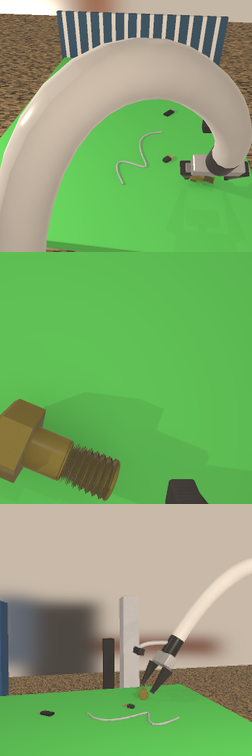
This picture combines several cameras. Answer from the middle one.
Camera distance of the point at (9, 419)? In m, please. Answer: 0.109 m
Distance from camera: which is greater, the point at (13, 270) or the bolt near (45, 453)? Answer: the point at (13, 270)
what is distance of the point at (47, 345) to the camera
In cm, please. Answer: 14.8 cm
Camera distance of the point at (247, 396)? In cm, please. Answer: 16.3 cm
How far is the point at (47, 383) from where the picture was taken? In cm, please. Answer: 14.4 cm
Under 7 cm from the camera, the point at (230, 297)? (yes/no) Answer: no
